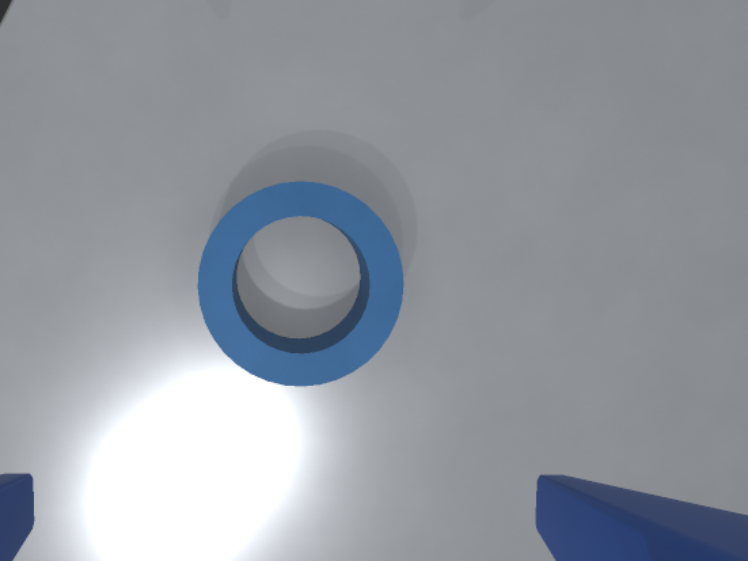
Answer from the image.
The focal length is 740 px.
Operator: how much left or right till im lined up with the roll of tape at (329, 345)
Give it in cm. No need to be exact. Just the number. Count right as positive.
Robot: 2
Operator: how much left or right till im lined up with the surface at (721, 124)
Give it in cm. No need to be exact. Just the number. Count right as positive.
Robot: 26
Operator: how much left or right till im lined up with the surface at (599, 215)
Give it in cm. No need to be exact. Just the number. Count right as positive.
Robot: 19
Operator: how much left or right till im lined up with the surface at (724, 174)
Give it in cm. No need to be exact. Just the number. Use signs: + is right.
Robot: 27
